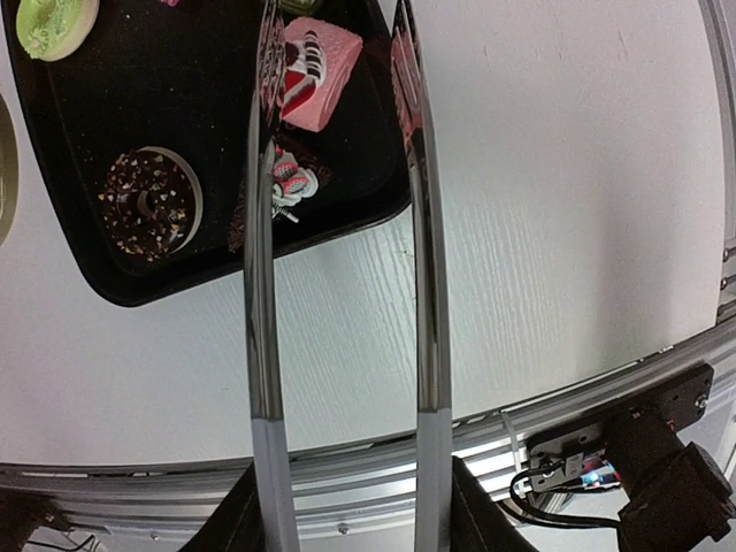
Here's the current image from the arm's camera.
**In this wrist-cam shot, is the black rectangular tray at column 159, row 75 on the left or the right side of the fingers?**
Pretty sure it's left.

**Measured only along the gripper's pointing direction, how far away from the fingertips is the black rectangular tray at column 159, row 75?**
Still 0.182 metres.

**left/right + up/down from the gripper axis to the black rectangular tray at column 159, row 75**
Shift 0.125 metres left and 0.111 metres up.

